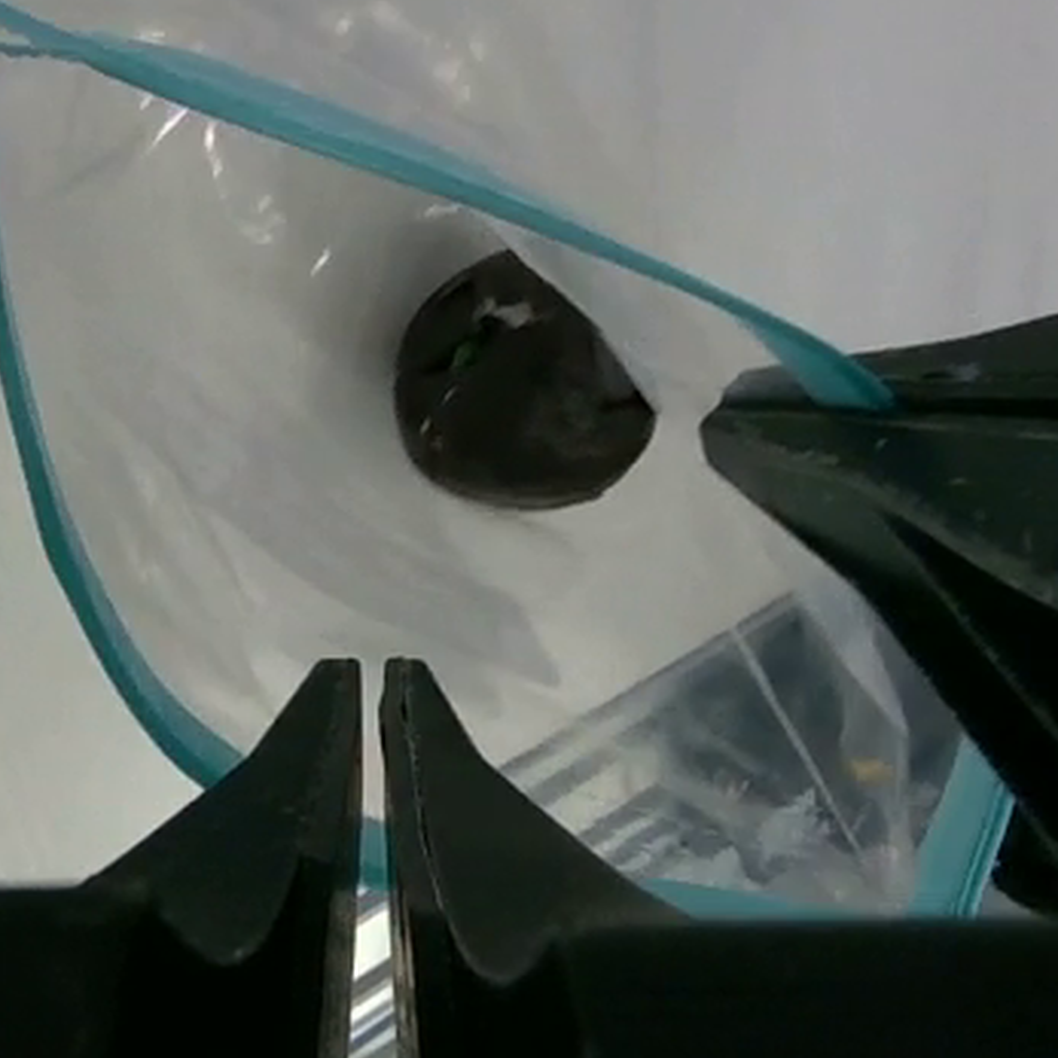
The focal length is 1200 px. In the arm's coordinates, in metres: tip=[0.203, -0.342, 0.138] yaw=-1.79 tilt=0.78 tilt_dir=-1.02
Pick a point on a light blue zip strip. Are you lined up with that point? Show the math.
Light blue zip strip: at (181, 77)
Going straight down, the gripper lands at: (28, 462)
Offset right in the picture ≈ 0.038 m
Offset up in the picture ≈ 0.074 m
Picture right, in the arm's axes = (cos(yaw), sin(yaw)) = (cos(-1.79), sin(-1.79)) = (-0.217, -0.976)
Picture up, in the arm's axes = (-sin(yaw), cos(yaw)) = (0.976, -0.217)
Move = offset right × picture right + offset up × picture up = 0.038 × (-0.217, -0.976) + 0.074 × (0.976, -0.217) = (0.064, -0.053) m
Target = tip + move = (0.203, -0.342) + (0.064, -0.053) = (0.267, -0.395) m
Distance to move = √(0.064² + (-0.053)²) = 0.083 m
Lined up (within 0.02 m)? 0.083 ≥ 0.02, so no
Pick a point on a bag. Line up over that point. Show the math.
Bag: at (257, 123)
Going straight down, the gripper lands at: (28, 462)
Offset right in the picture ≈ 0.055 m
Offset up in the picture ≈ 0.066 m
Picture right, in the arm's axes = (cos(yaw), sin(yaw)) = (cos(-1.79), sin(-1.79)) = (-0.217, -0.976)
Picture up, in the arm's axes = (-sin(yaw), cos(yaw)) = (0.976, -0.217)
Move = offset right × picture right + offset up × picture up = 0.055 × (-0.217, -0.976) + 0.066 × (0.976, -0.217) = (0.052, -0.068) m
Target = tip + move = (0.203, -0.342) + (0.052, -0.068) = (0.255, -0.410) m
Distance to move = √(0.052² + (-0.068)²) = 0.086 m
Lined up to begin with (within 0.02 m)? 0.086 ≥ 0.02, so no
